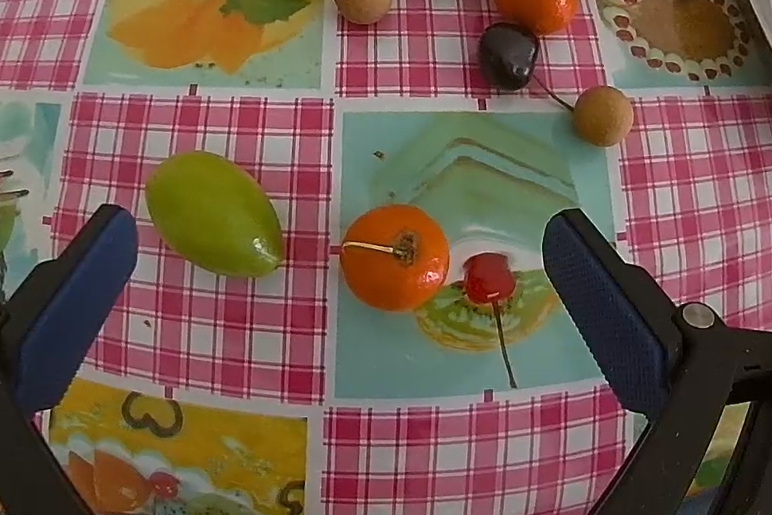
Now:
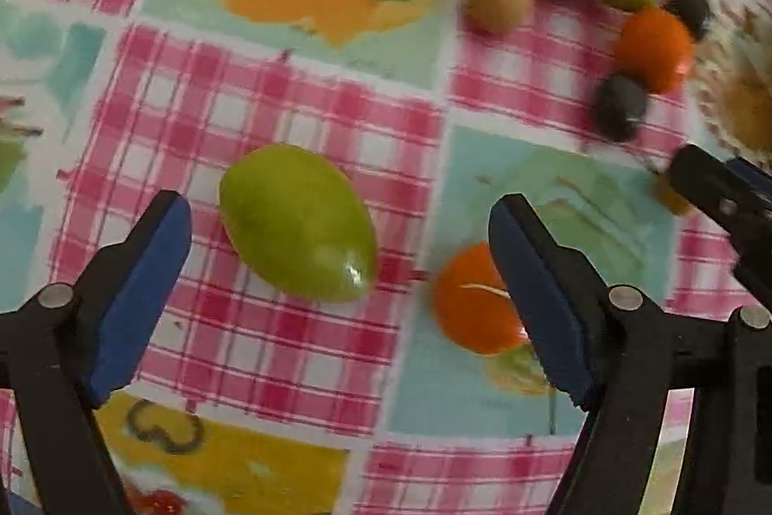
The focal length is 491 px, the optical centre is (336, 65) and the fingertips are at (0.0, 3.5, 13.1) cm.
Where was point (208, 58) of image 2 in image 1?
[137, 106]
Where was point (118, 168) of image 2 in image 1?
[84, 206]
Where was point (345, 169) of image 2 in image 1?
[252, 170]
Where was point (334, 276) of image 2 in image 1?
[248, 260]
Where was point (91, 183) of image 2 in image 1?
[67, 223]
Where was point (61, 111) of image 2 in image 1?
[39, 173]
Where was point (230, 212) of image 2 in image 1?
[157, 221]
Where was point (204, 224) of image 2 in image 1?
[151, 236]
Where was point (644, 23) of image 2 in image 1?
out of view
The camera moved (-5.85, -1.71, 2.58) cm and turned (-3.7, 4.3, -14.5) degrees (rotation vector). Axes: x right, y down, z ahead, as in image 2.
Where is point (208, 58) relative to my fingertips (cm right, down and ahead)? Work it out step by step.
Match in image 1: (137, 106)
Lens distortion: too large to triangulate
Depth by eye ≈ 17.4 cm
Right of the camera = (x − centre x) × depth / focal length = (208 − 336) × 17.4 / 491 = -4.5 cm
Down from the camera = (y − centre y) × depth / focal length = (58 − 65) × 17.4 / 491 = -0.2 cm
Offset = (right, down, depth) − fingertips = (-4.5, -0.2, 17.4) − (0.0, 3.5, 13.1) = (-4.5, -3.7, 4.3) cm
Between the fingers? no
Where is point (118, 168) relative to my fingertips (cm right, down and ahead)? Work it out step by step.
Match in image 1: (84, 206)
Lens distortion: too large to triangulate
Depth by eye ≈ 15.6 cm
Right of the camera ≈ -7.6 cm
Down from the camera ≈ 3.6 cm
Offset = (right, down, depth) − fingertips = (-7.6, 3.6, 15.6) − (0.0, 3.5, 13.1) = (-7.6, 0.1, 2.5) cm
Between the fingers? no
